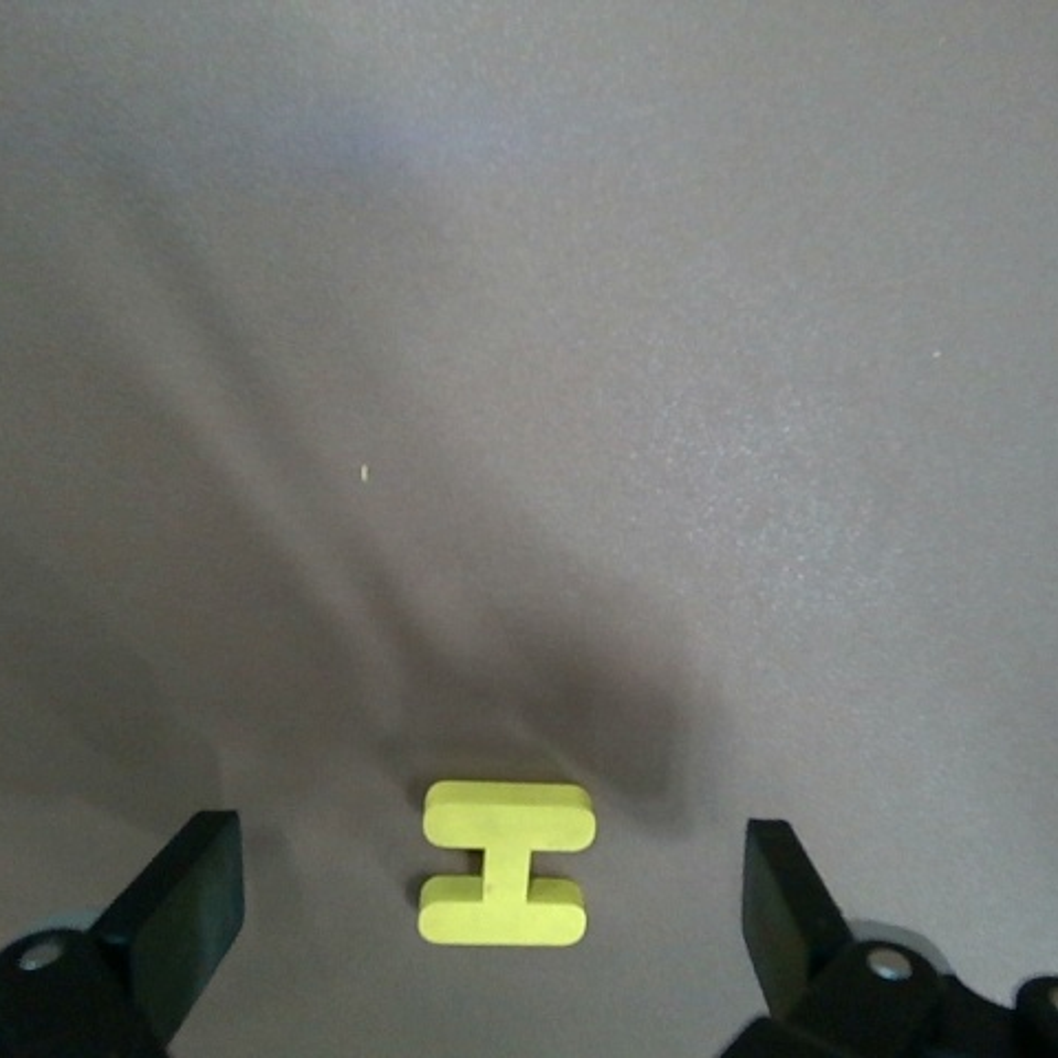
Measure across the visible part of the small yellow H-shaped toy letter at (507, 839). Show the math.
Real size ≈ 3.0 cm
Opposite edges: (504, 943), (509, 782)
Size in the image = √((509 - 504)² + (943 - 782)²) = 161 px
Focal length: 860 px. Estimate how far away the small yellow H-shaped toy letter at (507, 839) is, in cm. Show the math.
Depth = focal length · real size / size in the image = 860 · 3.0 / 161 = 16.0 cm
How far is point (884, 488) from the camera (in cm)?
15.6
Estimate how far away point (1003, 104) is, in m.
0.14
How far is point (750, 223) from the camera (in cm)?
14.4
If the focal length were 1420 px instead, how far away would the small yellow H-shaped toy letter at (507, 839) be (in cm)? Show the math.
Depth = focal length · real size / size in the image = 1420 · 3.0 / 161 = 26.5 cm
